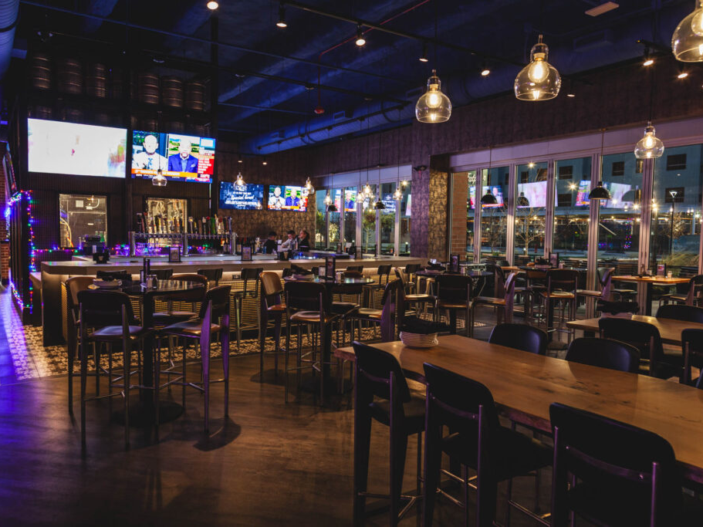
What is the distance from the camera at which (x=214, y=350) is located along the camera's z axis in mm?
6171

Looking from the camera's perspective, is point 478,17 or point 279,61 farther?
point 279,61

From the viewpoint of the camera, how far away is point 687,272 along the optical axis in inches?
319

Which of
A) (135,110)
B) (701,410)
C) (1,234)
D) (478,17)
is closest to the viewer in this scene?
(701,410)

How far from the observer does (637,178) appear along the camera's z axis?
28.3ft

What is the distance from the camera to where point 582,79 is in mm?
8369

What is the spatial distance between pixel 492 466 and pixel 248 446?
208cm

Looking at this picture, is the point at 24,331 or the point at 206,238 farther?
the point at 206,238

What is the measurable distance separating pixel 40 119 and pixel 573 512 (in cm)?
837

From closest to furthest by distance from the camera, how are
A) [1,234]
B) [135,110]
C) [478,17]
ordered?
[478,17]
[135,110]
[1,234]

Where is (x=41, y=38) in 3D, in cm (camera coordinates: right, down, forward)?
(-448, -324, 686)

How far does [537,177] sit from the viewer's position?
33.2 feet

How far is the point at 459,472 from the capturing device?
3049 millimetres

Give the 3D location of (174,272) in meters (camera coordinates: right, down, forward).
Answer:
(-2.32, 0.12, 6.29)

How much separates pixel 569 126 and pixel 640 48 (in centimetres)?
249

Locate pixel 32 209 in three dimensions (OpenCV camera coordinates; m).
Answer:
(-5.09, -0.86, 7.59)

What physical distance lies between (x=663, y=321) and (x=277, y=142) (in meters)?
10.4

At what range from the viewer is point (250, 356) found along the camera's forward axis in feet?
19.9

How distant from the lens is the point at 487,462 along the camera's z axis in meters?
1.96

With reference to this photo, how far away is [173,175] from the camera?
8.37 metres

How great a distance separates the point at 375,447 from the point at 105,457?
6.20 feet

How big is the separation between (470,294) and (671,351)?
2768mm

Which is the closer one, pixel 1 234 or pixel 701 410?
pixel 701 410
